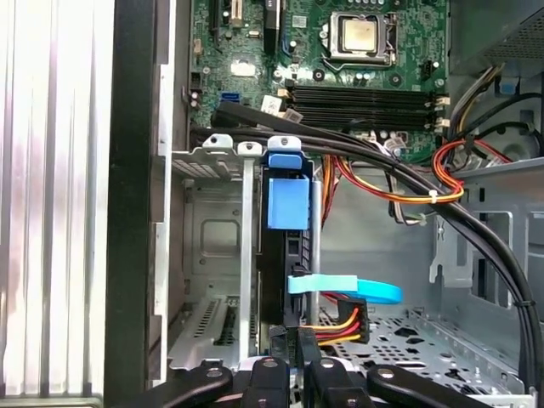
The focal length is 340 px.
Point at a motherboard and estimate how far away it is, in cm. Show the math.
Position in the image: (355, 67)
Edges: (191, 81), (445, 81)
Span in pixels = 445 − 191 = 254 px
True span ≈ 24.2 cm
Distance from the camera = focal length × true span / span in pixels = 340 × 24.2 / 254 = 32.4 cm
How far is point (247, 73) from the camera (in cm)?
31.4
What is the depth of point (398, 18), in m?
0.323
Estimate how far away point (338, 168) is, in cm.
25.8
